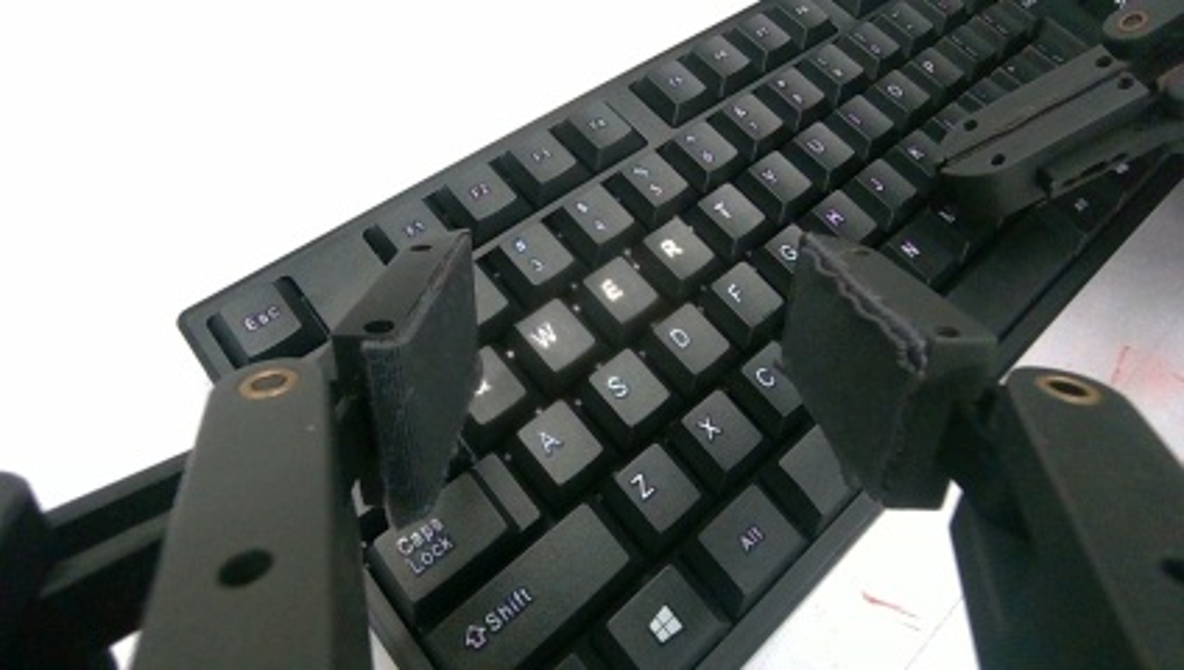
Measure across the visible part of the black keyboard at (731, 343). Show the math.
Physical size: about 13.2 cm
Endpoints: (593, 91), (844, 549)
Apparent size = sqrt((844 - 593)^2 + (549 - 91)^2) = 522 px
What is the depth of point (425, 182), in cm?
14.9
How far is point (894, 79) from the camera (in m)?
0.181
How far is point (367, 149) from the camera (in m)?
0.173
